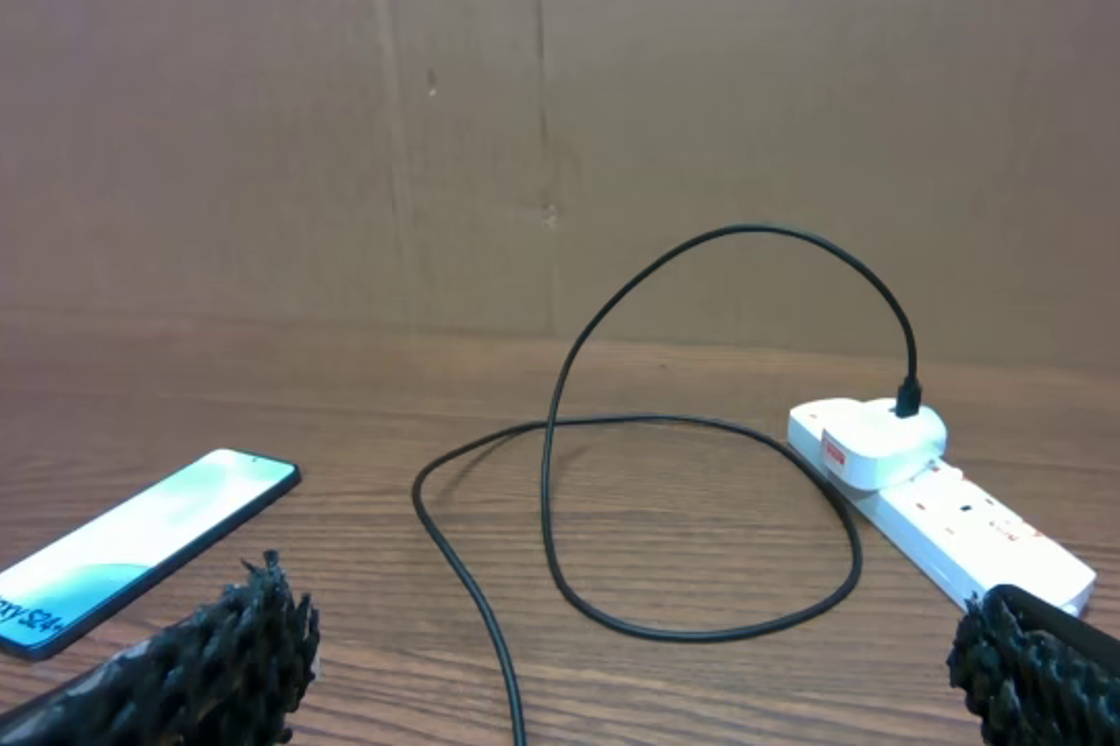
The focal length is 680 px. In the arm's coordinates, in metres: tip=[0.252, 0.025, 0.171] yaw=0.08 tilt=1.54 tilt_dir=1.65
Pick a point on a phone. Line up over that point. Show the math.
Phone: at (61, 591)
Going straight down, the gripper lands: below the image
Error right in the image ≈ -0.297 m
Error up in the image ≈ 0.181 m
Image right, in the arm's axes = (cos(yaw), sin(yaw)) = (cos(0.08), sin(0.08)) = (0.997, 0.080)
Image up, in the arm's axes = (-sin(yaw), cos(yaw)) = (-0.080, 0.997)
Move = error right × image right + error up × image up = -0.297 × (0.997, 0.080) + 0.181 × (-0.080, 0.997) = (-0.311, 0.157) m
Target = tip + move = (0.252, 0.025) + (-0.311, 0.157) = (-0.059, 0.182) m
Distance to move = √((-0.311)² + 0.157²) = 0.348 m
Already lined up (within 0.02 m)? 0.348 ≥ 0.02, so no
